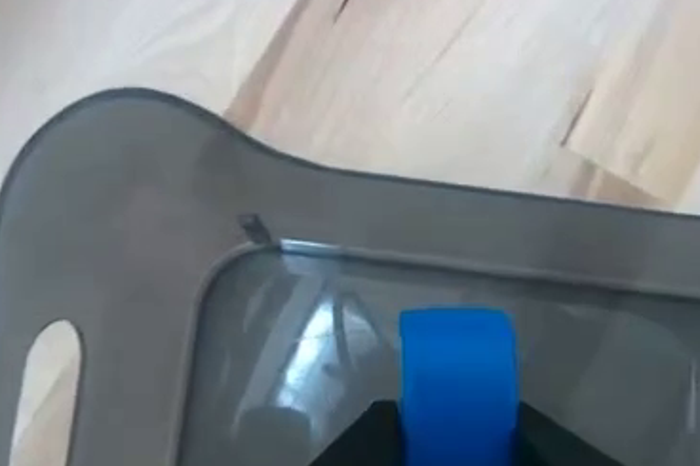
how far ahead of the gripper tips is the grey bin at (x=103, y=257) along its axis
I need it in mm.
16 mm.
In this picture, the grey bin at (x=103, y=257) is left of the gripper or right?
Left.
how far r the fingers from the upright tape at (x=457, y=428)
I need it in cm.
1.6 cm.
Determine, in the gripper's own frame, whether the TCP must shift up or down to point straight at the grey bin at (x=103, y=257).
Up.
